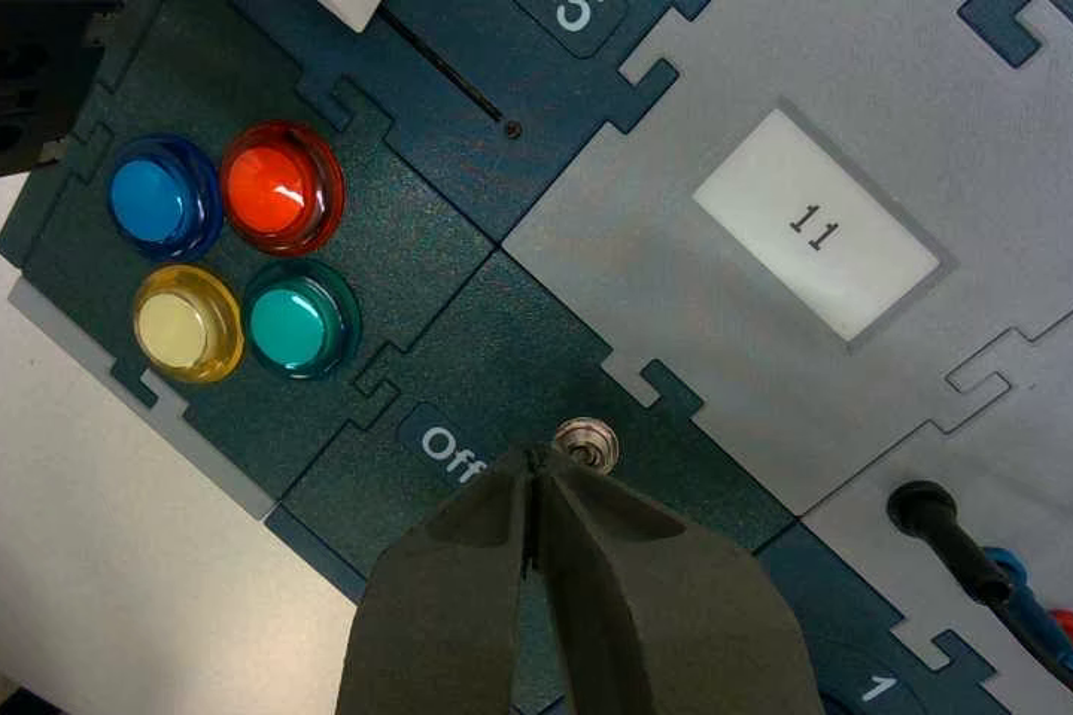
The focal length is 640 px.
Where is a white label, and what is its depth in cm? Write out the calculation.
Pixel: (778, 194)
Endpoints: (734, 152), (895, 303)
Span in the image = sqrt((895 - 734)^2 + (303 - 152)^2) = 221 px
Actual span: about 4.7 cm
Depth = focal length * actual span / span in the image = 640 * 4.7 / 221 = 13.6 cm
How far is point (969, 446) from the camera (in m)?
0.139
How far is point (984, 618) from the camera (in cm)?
14.9
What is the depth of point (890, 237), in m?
0.131
